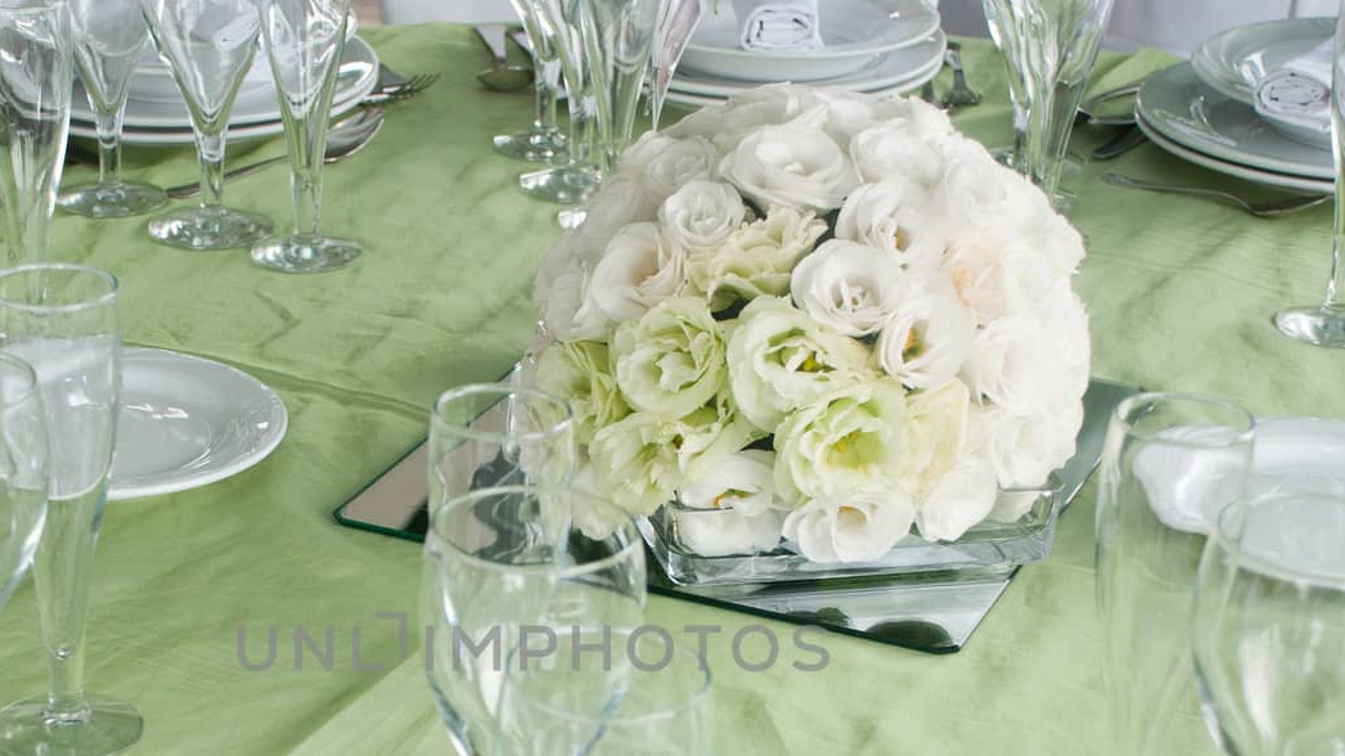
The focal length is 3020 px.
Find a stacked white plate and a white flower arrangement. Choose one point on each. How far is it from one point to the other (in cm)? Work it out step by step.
Stacked white plate: pixel (1264, 144), depth ≈ 204.7 cm
White flower arrangement: pixel (815, 325), depth ≈ 138.2 cm
Difference across the image ≈ 41.4 cm
Depth difference = 204.7 - 138.2 = 66.5 cm
Distance = √(difference across the image² + depth difference²) = √(41.4² + 66.5²) = 78.3 cm
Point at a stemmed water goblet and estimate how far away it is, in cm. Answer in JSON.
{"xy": [476, 643], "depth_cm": 116.9}
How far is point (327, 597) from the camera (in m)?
1.499
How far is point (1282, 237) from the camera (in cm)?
198.3
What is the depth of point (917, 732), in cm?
139.2
